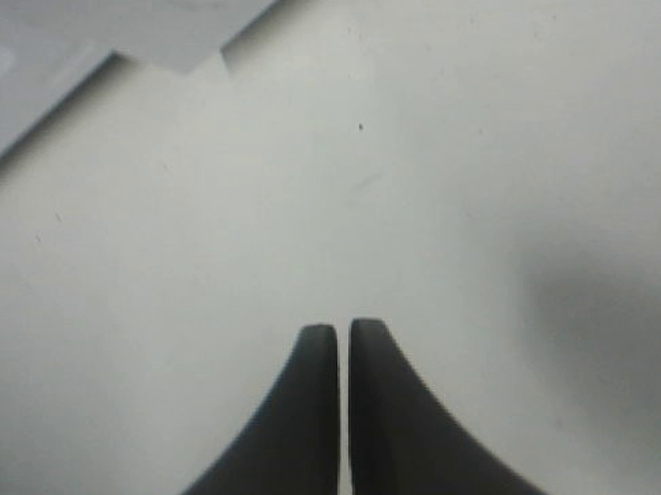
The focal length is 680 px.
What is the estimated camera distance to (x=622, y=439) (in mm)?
149

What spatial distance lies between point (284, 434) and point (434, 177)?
11.3 cm

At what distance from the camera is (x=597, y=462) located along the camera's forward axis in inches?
5.97

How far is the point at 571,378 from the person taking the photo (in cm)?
15.7

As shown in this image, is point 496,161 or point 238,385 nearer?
point 496,161

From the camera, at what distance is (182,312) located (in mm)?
227

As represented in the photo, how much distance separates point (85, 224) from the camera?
0.263 meters

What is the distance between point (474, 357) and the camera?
0.556 feet

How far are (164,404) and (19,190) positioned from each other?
12.9 centimetres

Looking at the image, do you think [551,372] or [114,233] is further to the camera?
[114,233]

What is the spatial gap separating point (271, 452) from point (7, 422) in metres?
0.232

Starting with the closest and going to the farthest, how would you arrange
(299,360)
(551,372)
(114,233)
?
(299,360)
(551,372)
(114,233)

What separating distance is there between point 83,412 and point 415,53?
0.169 m

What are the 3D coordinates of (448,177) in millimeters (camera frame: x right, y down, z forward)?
(31, -18, 180)

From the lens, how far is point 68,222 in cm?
27.0

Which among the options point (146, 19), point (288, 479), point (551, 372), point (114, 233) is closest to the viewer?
point (288, 479)

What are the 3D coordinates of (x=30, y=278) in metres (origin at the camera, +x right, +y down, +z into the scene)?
(-0.121, 0.012, 0.279)

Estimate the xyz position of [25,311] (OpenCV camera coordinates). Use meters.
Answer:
(-0.122, 0.025, 0.278)

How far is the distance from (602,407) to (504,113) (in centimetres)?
7.3

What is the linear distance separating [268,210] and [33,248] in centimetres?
12.3

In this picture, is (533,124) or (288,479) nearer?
(288,479)

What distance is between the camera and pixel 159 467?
0.728ft

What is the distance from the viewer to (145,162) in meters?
0.249
